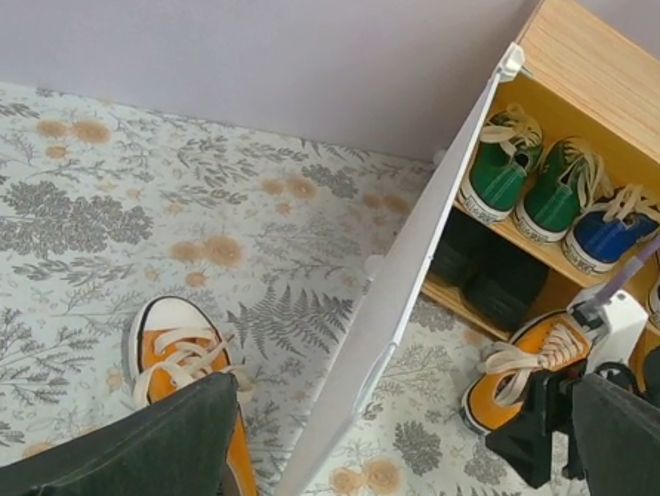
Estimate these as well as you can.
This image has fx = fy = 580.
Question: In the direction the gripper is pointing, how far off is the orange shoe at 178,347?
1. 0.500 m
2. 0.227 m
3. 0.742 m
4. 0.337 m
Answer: 2.

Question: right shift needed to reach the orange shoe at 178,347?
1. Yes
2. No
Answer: 2.

